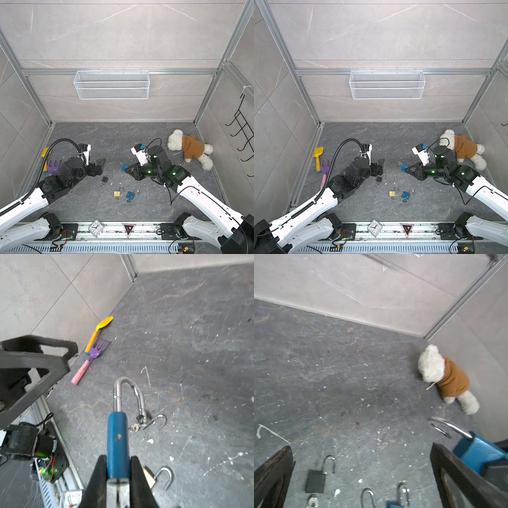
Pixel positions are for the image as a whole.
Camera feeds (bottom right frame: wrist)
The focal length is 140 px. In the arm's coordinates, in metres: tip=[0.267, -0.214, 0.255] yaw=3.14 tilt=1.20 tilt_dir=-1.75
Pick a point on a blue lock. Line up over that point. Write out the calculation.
Blue lock: at (478, 451)
Going straight down, the gripper lands at: (309, 486)
Gap right in the picture ≈ 0.118 m
Gap up in the picture ≈ 0.011 m
Picture right, in the arm's axes = (cos(yaw), sin(yaw)) = (cos(3.14), sin(3.14)) = (-1.000, 0.002)
Picture up, in the arm's axes = (-sin(yaw), cos(yaw)) = (-0.002, -1.000)
Move = gap right × picture right + gap up × picture up = 0.118 × (-1.000, 0.002) + 0.011 × (-0.002, -1.000) = (-0.118, -0.011) m
Goal = tip + move = (0.267, -0.214) + (-0.118, -0.011) = (0.149, -0.225) m
Distance to move = √((-0.118)² + (-0.011)²) = 0.119 m
Already lined up (within 0.02 m)? 0.119 ≥ 0.02, so no
